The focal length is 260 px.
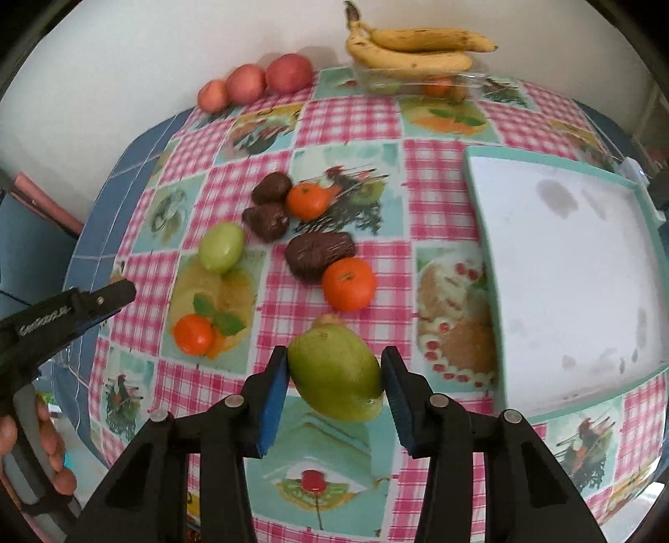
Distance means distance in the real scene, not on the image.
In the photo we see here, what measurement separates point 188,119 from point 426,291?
1.843 ft

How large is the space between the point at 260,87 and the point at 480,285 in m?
0.432

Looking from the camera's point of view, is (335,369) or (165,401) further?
(165,401)

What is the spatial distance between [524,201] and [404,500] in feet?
0.908

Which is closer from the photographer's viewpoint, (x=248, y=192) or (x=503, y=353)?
(x=503, y=353)

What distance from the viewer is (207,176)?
291mm

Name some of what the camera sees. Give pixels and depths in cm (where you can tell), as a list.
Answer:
- tray (560, 267)
- oranges (348, 284): 17.1 cm
- bananas (414, 48)
- cloth (356, 125): 25.6 cm

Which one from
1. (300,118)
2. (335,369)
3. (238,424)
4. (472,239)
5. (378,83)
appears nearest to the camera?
(238,424)

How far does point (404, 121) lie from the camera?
9.61 inches

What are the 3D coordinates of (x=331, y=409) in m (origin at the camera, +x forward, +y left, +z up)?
(0.106, 0.001, -0.055)

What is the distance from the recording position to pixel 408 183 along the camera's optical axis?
0.222 metres

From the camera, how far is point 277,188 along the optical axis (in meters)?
0.219

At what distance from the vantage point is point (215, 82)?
12.48 inches

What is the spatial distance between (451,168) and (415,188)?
4.6cm

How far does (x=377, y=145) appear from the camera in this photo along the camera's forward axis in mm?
240

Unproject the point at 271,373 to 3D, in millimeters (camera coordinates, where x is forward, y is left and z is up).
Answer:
(92, 23, -33)

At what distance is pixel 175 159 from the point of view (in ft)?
1.085

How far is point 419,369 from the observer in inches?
6.74
